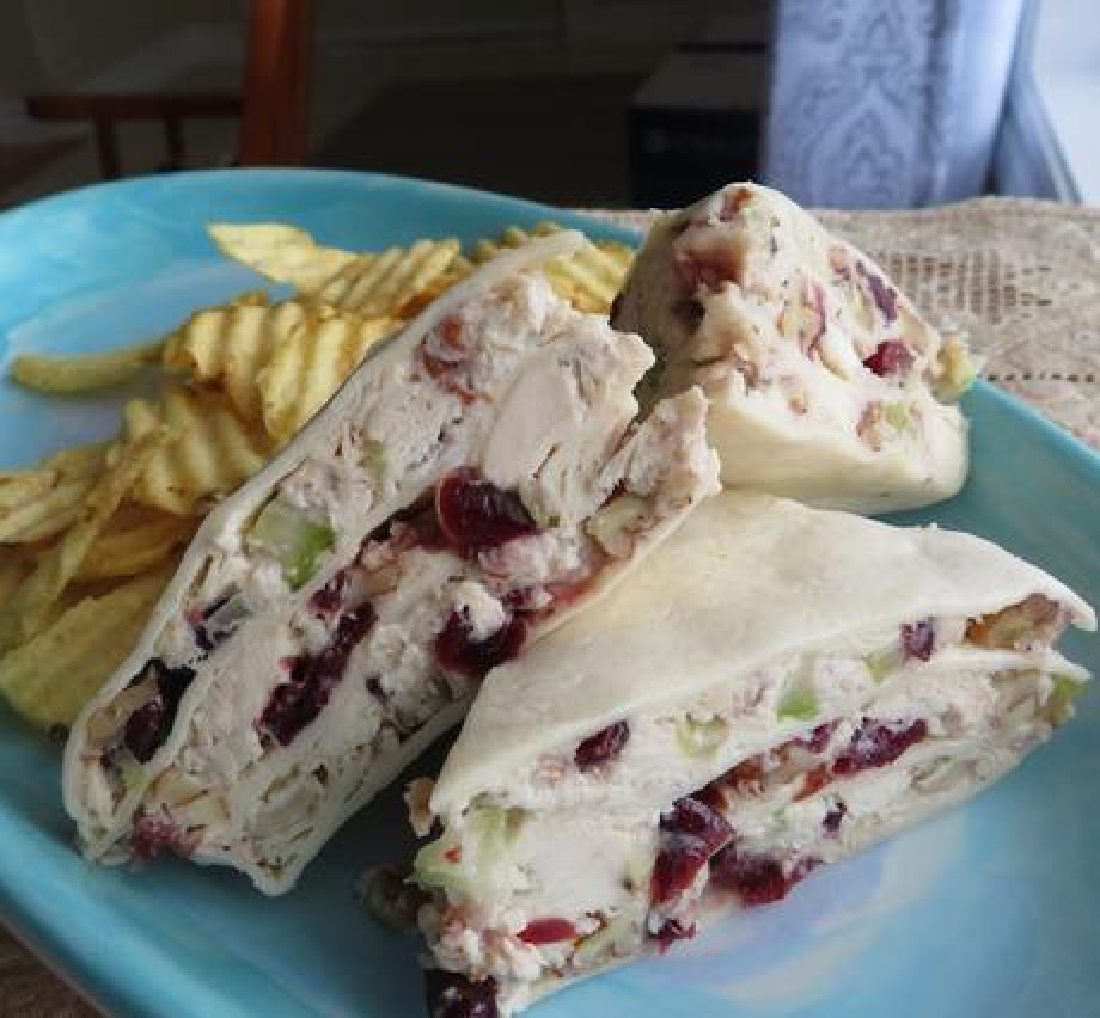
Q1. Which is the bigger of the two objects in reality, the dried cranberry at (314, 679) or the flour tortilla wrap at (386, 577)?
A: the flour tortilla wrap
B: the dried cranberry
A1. A

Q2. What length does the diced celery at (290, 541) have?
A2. 0.012 meters

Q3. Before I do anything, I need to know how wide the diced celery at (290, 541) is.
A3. 0.009 meters

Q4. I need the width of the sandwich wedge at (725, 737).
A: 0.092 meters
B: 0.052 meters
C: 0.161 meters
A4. B

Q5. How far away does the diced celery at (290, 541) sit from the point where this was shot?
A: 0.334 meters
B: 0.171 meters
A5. A

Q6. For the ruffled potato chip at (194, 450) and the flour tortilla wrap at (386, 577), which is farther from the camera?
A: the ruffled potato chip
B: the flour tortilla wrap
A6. A

